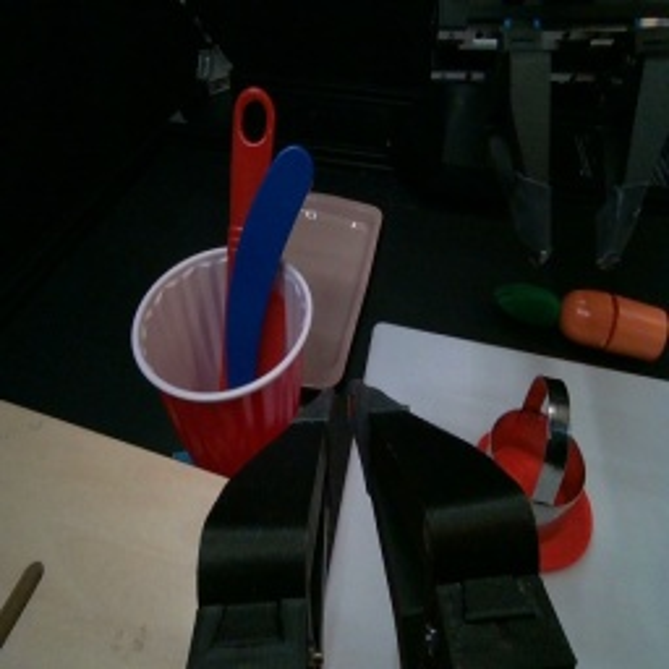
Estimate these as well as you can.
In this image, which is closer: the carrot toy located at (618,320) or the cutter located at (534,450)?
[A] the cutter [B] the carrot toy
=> [A]
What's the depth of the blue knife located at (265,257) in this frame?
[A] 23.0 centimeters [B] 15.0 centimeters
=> [A]
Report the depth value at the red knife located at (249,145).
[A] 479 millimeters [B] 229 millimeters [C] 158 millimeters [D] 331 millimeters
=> [B]
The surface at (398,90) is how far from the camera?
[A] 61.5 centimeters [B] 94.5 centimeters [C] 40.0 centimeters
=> [A]
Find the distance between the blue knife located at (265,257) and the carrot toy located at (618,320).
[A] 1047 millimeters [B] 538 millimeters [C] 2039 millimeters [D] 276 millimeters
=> [D]
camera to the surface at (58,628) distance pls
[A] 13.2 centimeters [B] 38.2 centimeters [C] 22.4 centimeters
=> [A]
